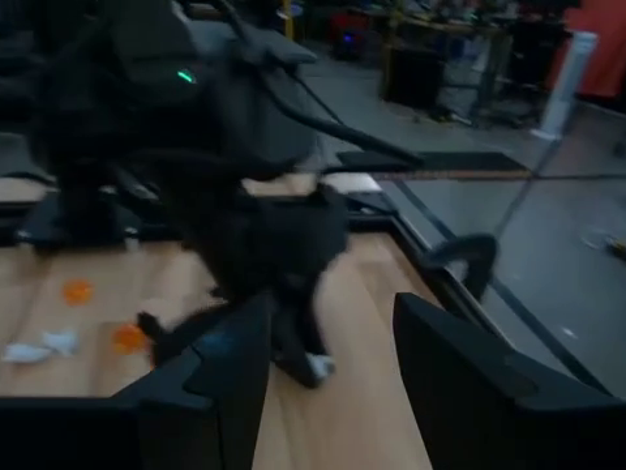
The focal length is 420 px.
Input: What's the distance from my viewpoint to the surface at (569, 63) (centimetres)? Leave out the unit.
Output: 366.9
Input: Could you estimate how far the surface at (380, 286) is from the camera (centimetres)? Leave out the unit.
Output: 45.0
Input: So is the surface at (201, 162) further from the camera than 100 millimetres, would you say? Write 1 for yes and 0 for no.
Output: 1
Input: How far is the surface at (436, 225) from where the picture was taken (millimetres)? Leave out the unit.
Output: 2358
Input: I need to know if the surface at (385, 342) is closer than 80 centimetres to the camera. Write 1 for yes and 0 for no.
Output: 1
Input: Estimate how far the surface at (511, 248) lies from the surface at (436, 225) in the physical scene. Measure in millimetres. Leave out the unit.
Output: 396
